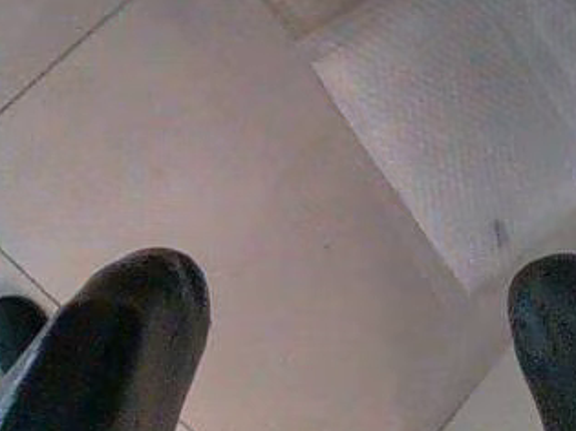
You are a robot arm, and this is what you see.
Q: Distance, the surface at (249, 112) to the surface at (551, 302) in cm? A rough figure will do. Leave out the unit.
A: 62
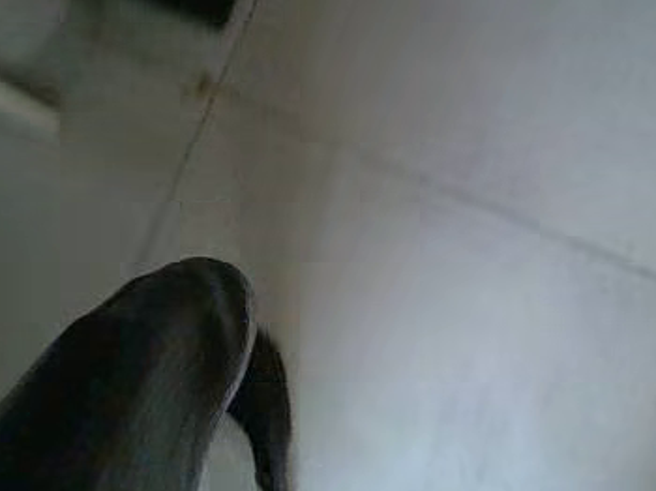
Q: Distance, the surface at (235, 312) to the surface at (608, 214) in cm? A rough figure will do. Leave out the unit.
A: 61
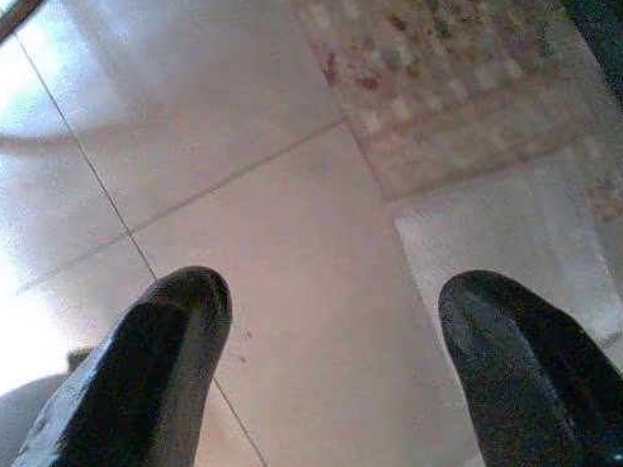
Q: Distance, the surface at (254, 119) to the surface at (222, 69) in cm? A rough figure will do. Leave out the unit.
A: 8
